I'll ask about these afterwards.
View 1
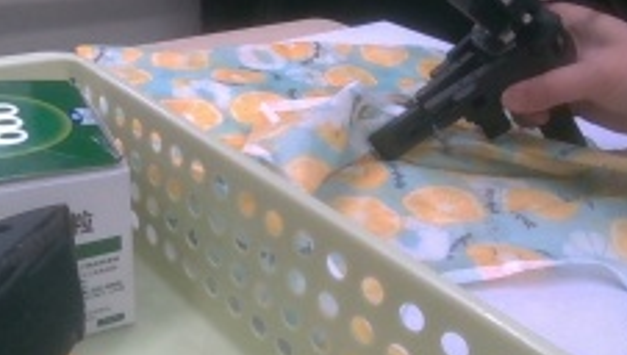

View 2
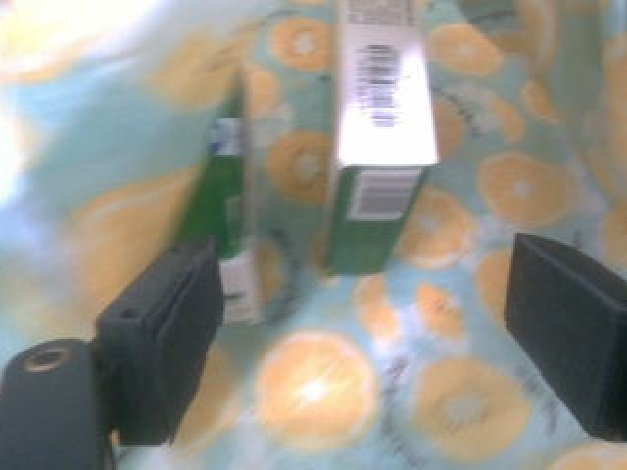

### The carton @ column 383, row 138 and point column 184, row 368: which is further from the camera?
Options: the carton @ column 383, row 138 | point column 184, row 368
the carton @ column 383, row 138

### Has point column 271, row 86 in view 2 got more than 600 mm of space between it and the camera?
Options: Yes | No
No

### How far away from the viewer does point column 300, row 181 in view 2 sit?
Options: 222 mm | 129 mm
222 mm

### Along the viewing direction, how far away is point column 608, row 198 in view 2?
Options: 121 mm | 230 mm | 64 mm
230 mm

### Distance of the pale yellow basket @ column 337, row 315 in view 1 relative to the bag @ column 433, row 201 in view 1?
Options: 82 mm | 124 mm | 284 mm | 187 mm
187 mm

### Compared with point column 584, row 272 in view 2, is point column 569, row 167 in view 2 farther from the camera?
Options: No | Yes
Yes

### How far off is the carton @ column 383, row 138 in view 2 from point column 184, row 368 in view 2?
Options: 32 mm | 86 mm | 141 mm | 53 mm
86 mm

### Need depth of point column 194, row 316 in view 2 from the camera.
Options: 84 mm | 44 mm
84 mm

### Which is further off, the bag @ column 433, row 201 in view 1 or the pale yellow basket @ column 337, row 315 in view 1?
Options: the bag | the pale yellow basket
the bag

